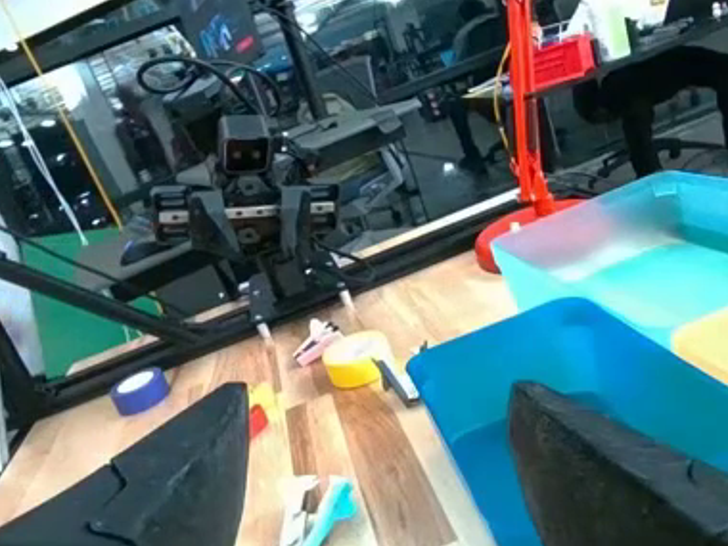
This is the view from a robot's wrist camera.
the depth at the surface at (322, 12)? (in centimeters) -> ~378 centimeters
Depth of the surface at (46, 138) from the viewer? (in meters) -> ~3.75 meters
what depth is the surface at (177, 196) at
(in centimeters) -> ~57 centimeters
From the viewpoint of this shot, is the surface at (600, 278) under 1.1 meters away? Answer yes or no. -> yes
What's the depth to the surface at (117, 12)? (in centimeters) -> ~379 centimeters
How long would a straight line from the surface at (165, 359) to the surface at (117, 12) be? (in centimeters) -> ~370 centimeters
